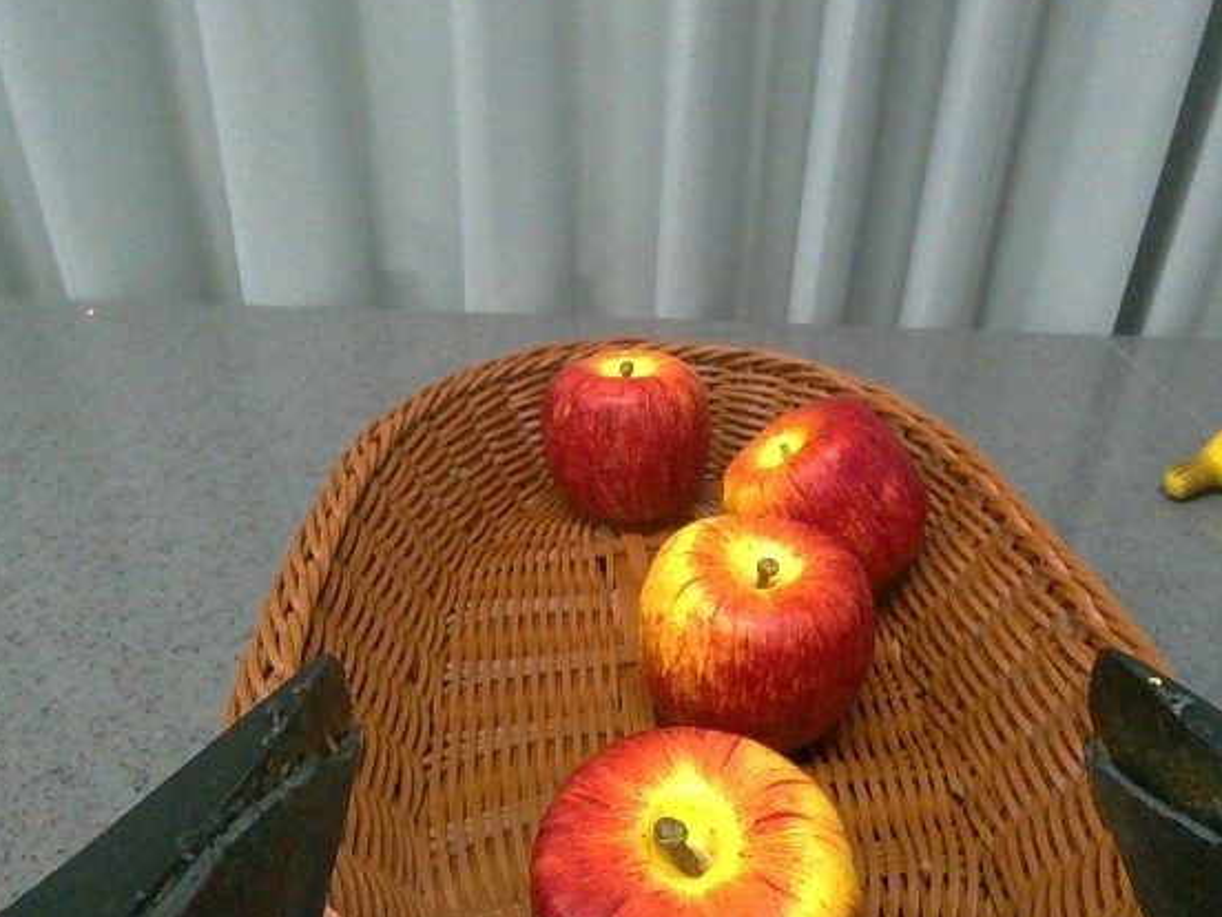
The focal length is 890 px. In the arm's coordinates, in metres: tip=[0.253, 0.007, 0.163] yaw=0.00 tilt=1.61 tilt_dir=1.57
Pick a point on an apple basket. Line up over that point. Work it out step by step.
Apple basket: at (472, 643)
Where the gripper would land: below the image
Error right in the image ≈ -0.057 m
Error up in the image ≈ 0.174 m
Image right, in the arm's axes = (cos(yaw), sin(yaw)) = (cos(0.00), sin(0.00)) = (1.000, 0.000)
Image up, in the arm's axes = (-sin(yaw), cos(yaw)) = (0.000, 1.000)
Move = error right · image right + error up · image up = -0.057 · (1.000, 0.000) + 0.174 · (0.000, 1.000) = (-0.057, 0.174) m
Goal = tip + move = (0.253, 0.007) + (-0.057, 0.174) = (0.196, 0.181) m
Distance to move = √((-0.057)² + 0.174²) = 0.183 m
Lined up to begin with (within 0.02 m)? 0.183 ≥ 0.02, so no
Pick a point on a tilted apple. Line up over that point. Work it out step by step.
Tilted apple: at (829, 481)
Where the gripper would land: below the image
Error right in the image ≈ 0.062 m
Error up in the image ≈ 0.177 m
Image right, in the arm's axes = (cos(yaw), sin(yaw)) = (cos(0.00), sin(0.00)) = (1.000, 0.000)
Image up, in the arm's axes = (-sin(yaw), cos(yaw)) = (0.000, 1.000)
Move = error right · image right + error up · image up = 0.062 · (1.000, 0.000) + 0.177 · (0.000, 1.000) = (0.062, 0.177) m
Goal = tip + move = (0.253, 0.007) + (0.062, 0.177) = (0.315, 0.184) m
Distance to move = √(0.062² + 0.177²) = 0.188 m
Lined up to begin with (within 0.02 m)? 0.188 ≥ 0.02, so no
